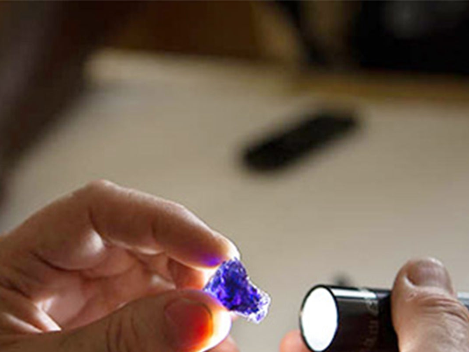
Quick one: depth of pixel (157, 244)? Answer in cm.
36.4 cm from the camera.
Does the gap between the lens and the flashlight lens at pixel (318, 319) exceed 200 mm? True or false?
True
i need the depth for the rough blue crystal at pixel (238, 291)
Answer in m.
Roughly 0.346 m.
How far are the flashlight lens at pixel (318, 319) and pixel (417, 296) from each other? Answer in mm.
That's roughly 38 mm.
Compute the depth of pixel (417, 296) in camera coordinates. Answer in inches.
Close to 13.7 in.
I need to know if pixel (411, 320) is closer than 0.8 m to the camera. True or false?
True
